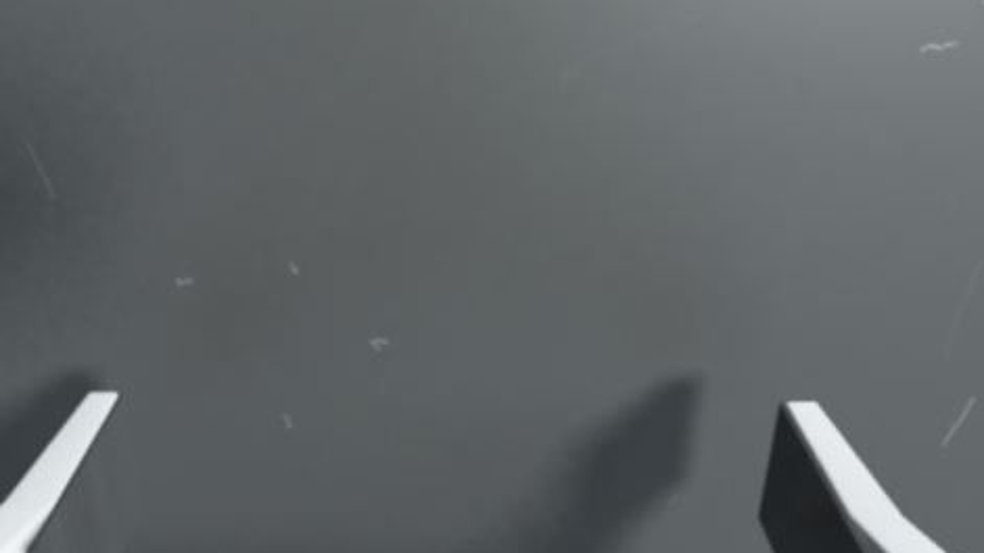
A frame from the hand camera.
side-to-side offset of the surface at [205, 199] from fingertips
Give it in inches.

Left: 1.5 inches.

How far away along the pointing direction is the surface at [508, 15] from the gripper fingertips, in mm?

21 millimetres.

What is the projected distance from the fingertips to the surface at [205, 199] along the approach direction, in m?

0.020 metres.

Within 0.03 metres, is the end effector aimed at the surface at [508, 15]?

No.

